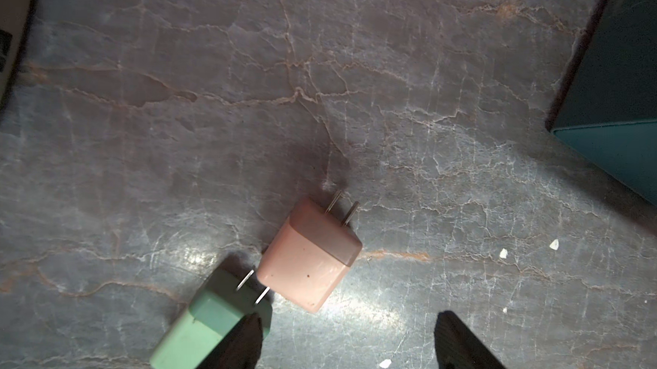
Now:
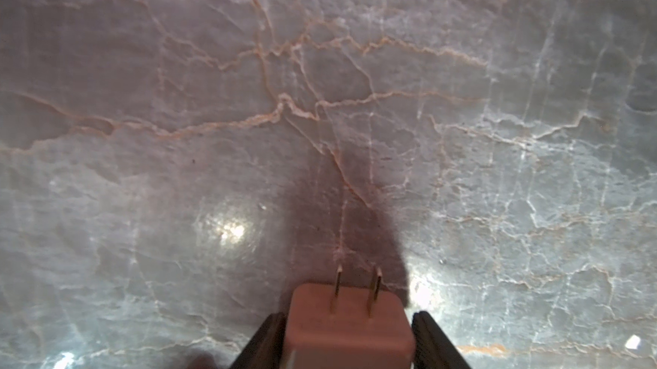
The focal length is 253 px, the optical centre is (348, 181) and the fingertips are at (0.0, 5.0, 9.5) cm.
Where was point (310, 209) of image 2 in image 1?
[309, 155]
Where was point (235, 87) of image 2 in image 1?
[271, 81]
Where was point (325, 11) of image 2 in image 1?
[322, 46]
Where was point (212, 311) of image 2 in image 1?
[242, 222]
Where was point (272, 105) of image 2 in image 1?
[291, 92]
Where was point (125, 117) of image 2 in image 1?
[205, 92]
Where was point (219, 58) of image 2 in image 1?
[264, 64]
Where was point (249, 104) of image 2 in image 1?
[278, 91]
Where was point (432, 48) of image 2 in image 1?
[378, 69]
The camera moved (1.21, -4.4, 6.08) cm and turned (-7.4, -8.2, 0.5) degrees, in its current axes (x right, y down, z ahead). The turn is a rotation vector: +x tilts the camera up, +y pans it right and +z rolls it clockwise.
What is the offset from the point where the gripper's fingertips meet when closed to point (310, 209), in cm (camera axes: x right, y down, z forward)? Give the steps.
In image 1: (309, 155)
Lens distortion: small
With the camera's turn undone = (309, 155) rotated by (7.4, 8.2, -0.5) degrees = (345, 122)
Parallax in y = 122 - 209 = -87 px
Pixels from centre = 122 - 181 = -59 px
Depth = (focal length × move down - pixels from centre × move ahead) / parallax = (253 × (-4.4) - (-59) × 6.08) / (-87) = (-1113.2 - (-358.72)) / (-87) = -754.48 / (-87) = 8.7 cm
Right of the camera = (x - centre x) × depth / focal length = (310 - 348) × 8.7 / 253 = -1.3 cm
Down from the camera = (y - centre y) × depth / focal length = (209 - 181) × 8.7 / 253 = 1.0 cm
Offset = (right, down, depth) - fingertips = (-1.3, 1.0, 8.7) - (0.0, 5.0, 9.5) = (-1.3, -4.0, -0.8) cm
Is that point where the fingertips would close? no
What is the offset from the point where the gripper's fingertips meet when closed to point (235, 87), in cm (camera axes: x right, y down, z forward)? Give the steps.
In image 1: (271, 81)
Lens distortion: small
With the camera's turn undone = (271, 81) rotated by (7.4, 8.2, -0.5) degrees = (305, 46)
Parallax in x = 305 - 235 = 70 px
Pixels from centre = 305 - 348 = -43 px
Depth = (focal length × move right - pixels from centre × move ahead) / parallax = (253 × 1.21 - (-43) × 6.08) / 70 = (306.13 - (-261.44)) / 70 = 567.57 / 70 = 8.1 cm
Right of the camera ≈ -3.6 cm
Down from the camera ≈ -2.8 cm
Offset = (right, down, depth) - fingertips = (-3.6, -2.8, 8.1) - (0.0, 5.0, 9.5) = (-3.6, -7.8, -1.4) cm
Is that point where the fingertips would close? no
